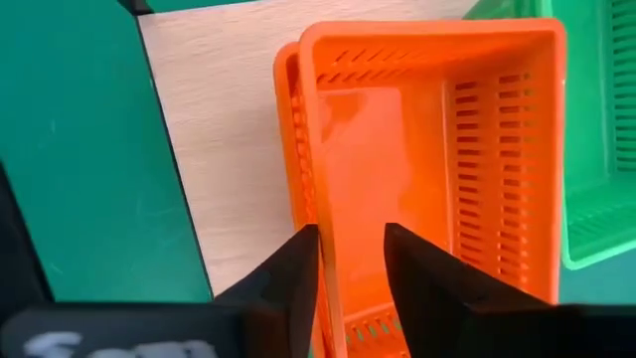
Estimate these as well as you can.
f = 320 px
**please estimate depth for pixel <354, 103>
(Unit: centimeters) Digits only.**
18.2

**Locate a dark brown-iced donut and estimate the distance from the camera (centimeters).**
Not visible.

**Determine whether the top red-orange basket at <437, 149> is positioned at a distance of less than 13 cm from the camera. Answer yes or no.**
No.

